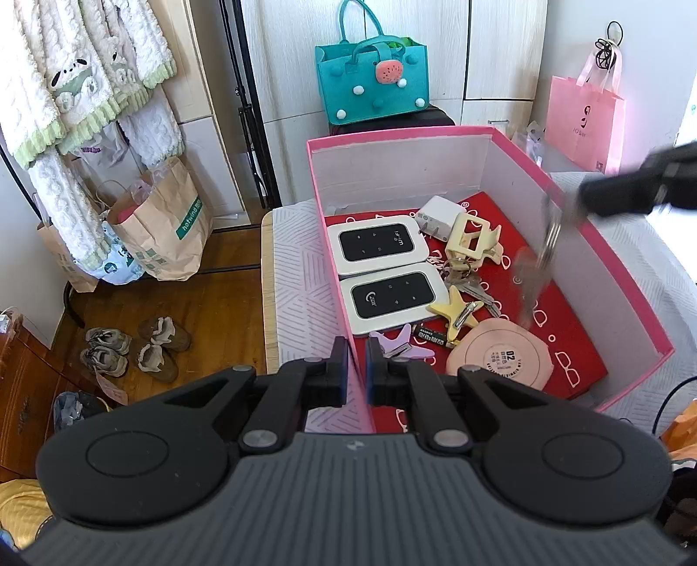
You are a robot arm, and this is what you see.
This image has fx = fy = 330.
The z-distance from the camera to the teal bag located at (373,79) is 74.0 cm.
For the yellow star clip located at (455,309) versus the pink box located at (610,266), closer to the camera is the pink box.
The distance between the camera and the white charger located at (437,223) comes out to 32.1 cm.
